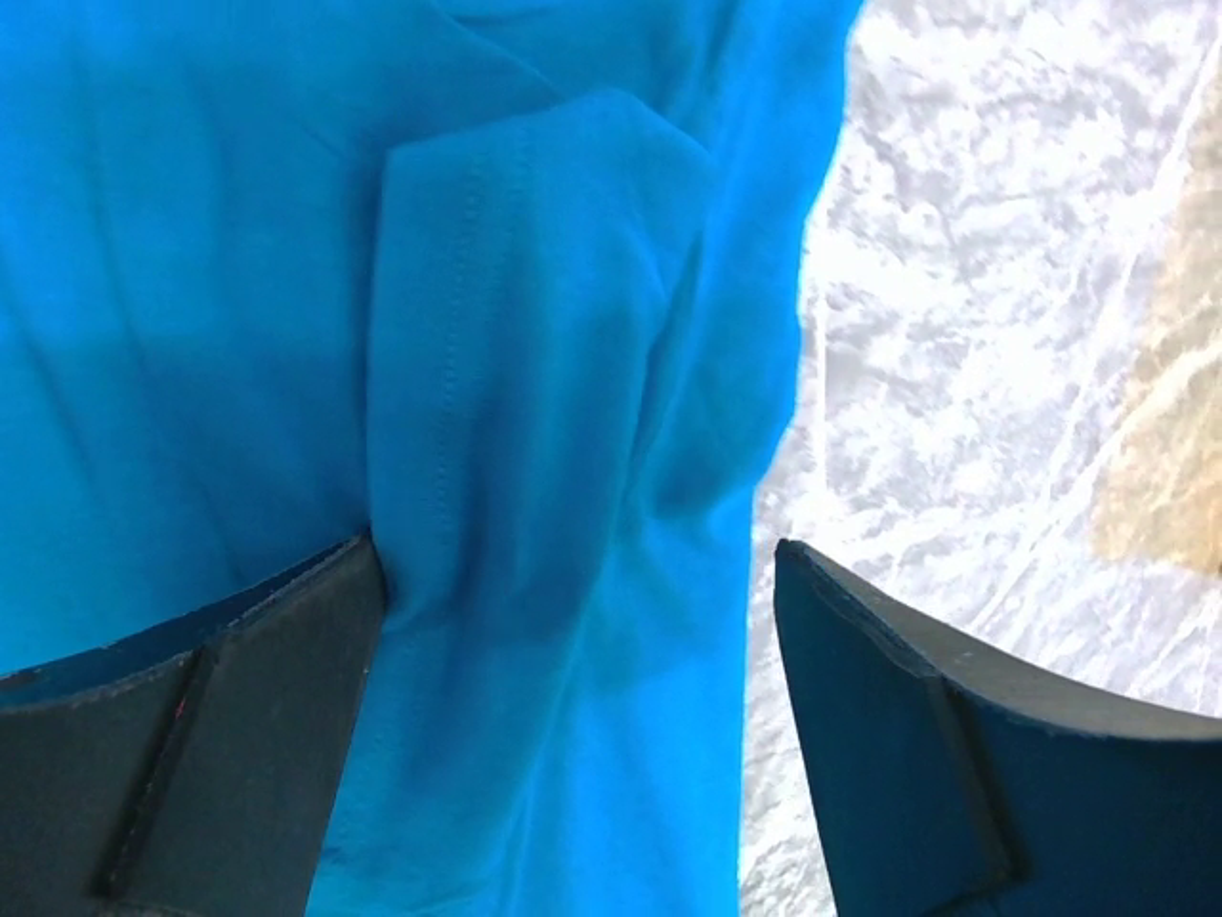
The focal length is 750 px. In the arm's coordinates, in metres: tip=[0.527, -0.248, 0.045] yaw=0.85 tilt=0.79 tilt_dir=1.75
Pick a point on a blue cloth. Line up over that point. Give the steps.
Blue cloth: at (430, 272)
Where the gripper would land: (548, 531)
Gap right in the image ≈ -0.022 m
Gap up in the image ≈ 0.054 m
Image right, in the arm's axes = (cos(yaw), sin(yaw)) = (cos(0.85), sin(0.85)) = (0.660, 0.751)
Image up, in the arm's axes = (-sin(yaw), cos(yaw)) = (-0.751, 0.660)
Move = gap right * image right + gap up * image up = -0.022 * (0.660, 0.751) + 0.054 * (-0.751, 0.660) = (-0.055, 0.019) m
Goal = tip + move = (0.527, -0.248) + (-0.055, 0.019) = (0.472, -0.229) m
Length of the move = sqrt((-0.055)^2 + 0.019^2) = 0.058 m
Lined up already (within 0.02 m)? 0.058 >= 0.02, so no
